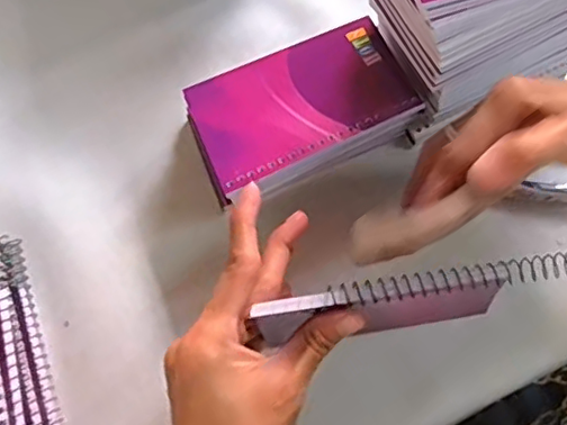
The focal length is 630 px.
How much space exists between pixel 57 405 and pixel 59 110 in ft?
0.636

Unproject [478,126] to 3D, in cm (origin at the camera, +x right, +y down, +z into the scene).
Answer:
(10.1, -4.4, 31.5)

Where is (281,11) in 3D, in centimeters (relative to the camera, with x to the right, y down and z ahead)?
(-0.2, -15.9, 49.3)

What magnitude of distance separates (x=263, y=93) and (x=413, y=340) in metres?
0.178

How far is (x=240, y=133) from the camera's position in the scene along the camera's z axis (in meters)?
0.393

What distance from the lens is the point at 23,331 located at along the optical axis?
1.358 feet

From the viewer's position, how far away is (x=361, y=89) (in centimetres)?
39.2

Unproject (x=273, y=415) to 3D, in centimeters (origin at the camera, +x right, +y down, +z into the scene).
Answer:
(-0.1, 9.1, 32.3)

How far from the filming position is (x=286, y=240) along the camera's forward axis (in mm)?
369

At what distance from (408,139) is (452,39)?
4.64 inches

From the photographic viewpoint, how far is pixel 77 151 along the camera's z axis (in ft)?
1.534

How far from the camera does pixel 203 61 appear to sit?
0.482 meters

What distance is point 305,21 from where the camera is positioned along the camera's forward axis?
19.14 inches

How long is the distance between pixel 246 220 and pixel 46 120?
0.689 ft

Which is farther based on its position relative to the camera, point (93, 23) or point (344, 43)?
point (93, 23)

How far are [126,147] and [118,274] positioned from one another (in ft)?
0.287

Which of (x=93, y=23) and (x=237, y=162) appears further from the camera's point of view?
(x=93, y=23)

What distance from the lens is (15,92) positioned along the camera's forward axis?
49.3 cm

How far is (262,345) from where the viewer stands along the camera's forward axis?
396 millimetres

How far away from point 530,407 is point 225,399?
380mm
